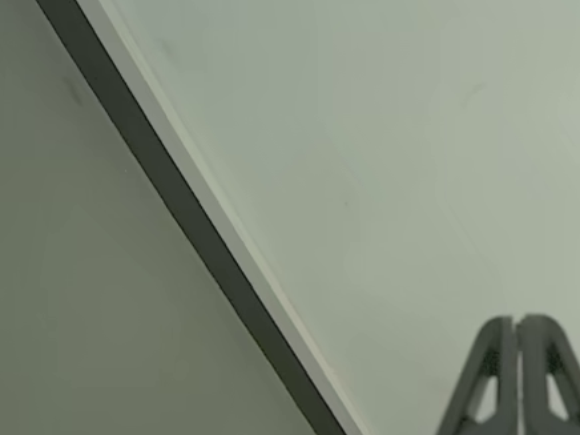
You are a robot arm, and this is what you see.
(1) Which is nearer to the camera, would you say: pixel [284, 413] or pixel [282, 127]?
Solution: pixel [282, 127]
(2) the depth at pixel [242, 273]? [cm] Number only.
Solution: 82.7
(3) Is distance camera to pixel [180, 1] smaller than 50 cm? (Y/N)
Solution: N.
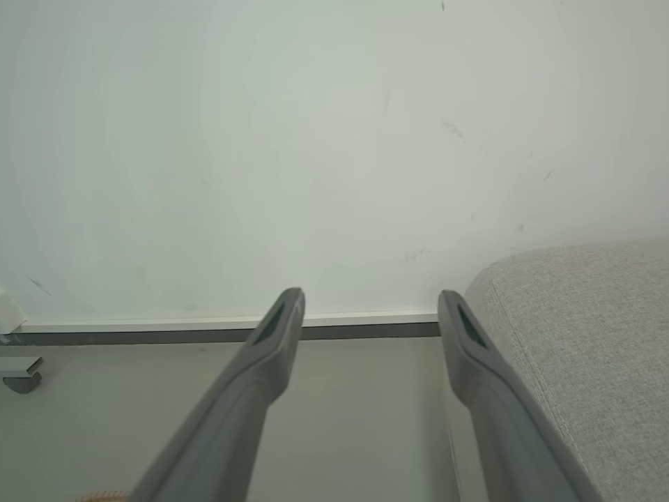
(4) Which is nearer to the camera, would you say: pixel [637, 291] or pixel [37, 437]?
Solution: pixel [637, 291]
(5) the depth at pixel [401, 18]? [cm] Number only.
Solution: 48.0
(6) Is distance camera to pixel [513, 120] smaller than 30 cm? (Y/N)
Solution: N.
